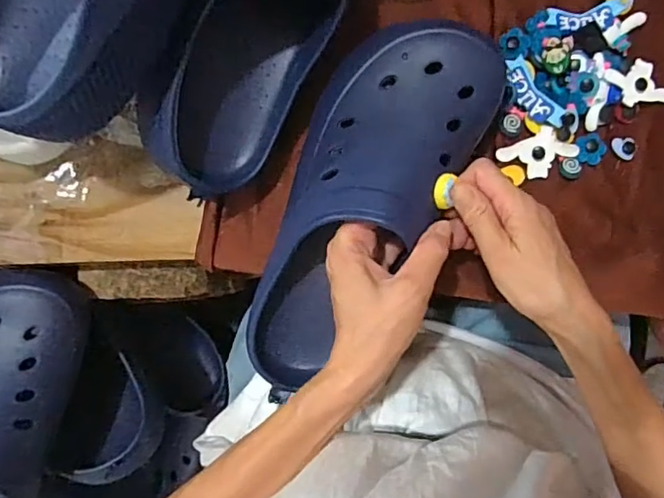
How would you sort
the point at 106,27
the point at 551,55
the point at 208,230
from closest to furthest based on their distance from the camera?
the point at 106,27, the point at 551,55, the point at 208,230

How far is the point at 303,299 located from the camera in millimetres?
434

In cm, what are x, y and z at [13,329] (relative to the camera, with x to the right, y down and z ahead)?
(-22.3, 5.7, 43.9)

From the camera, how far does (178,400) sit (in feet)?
2.115

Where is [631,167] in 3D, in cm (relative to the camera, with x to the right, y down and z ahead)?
(24.9, -6.8, 40.5)

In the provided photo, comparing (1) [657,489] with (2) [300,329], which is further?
(2) [300,329]

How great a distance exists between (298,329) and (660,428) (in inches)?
10.55

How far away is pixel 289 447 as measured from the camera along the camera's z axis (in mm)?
327

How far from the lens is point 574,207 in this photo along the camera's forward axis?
0.409 meters

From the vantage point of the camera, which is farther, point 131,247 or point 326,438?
point 131,247

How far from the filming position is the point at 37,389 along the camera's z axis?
436 millimetres

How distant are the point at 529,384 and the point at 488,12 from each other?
1.068ft

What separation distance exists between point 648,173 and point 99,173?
16.89 inches

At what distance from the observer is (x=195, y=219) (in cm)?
43.7

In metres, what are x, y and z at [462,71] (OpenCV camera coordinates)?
(0.090, -0.121, 0.350)

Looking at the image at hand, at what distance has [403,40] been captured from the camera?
1.167 ft

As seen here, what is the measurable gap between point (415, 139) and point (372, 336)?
0.429ft

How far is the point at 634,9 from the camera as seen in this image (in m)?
0.393

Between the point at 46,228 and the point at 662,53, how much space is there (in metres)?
0.503

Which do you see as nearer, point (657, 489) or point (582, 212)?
point (657, 489)

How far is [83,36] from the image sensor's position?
0.292m

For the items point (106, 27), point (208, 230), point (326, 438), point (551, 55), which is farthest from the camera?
point (208, 230)

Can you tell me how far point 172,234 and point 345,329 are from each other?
0.184 metres
